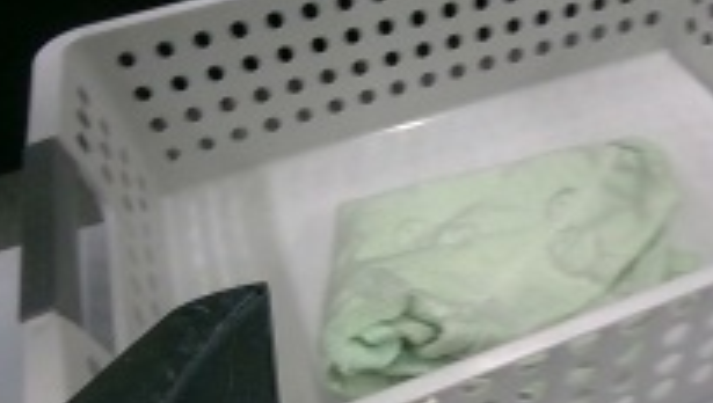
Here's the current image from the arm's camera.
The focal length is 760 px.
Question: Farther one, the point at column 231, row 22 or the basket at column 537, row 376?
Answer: the point at column 231, row 22

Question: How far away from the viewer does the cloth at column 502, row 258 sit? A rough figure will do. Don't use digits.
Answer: two hundred seventy-eight millimetres

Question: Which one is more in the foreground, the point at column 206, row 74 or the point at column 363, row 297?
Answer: the point at column 363, row 297

